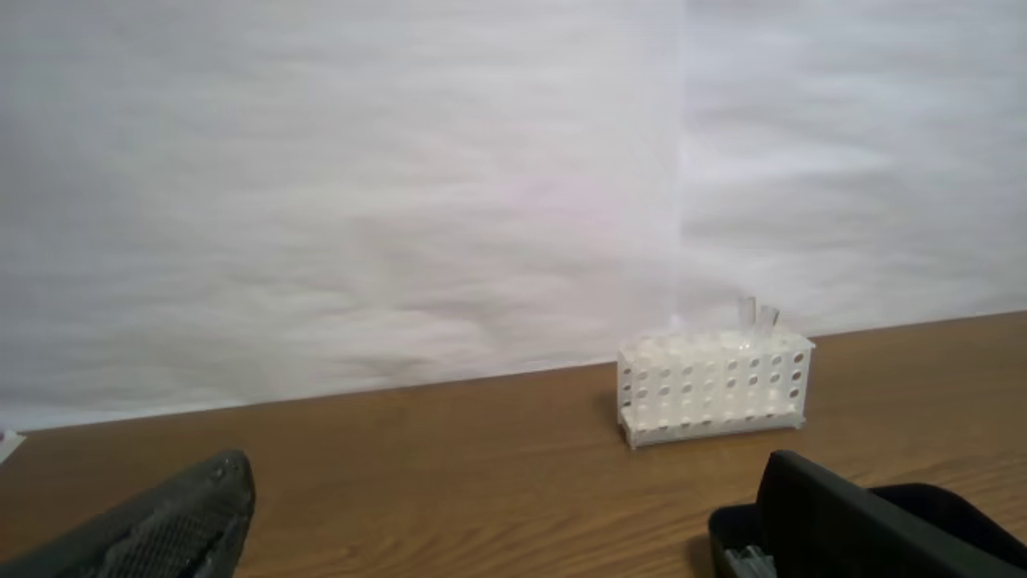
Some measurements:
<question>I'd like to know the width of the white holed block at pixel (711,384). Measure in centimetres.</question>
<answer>10 cm.</answer>
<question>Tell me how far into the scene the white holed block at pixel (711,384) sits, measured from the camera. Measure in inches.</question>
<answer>20 in.</answer>
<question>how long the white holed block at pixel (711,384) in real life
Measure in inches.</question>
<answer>7 in.</answer>
